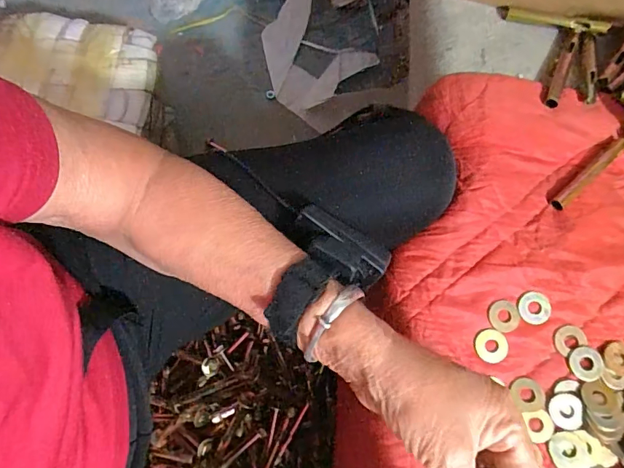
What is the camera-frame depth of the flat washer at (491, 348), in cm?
33.5
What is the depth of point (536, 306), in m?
0.34
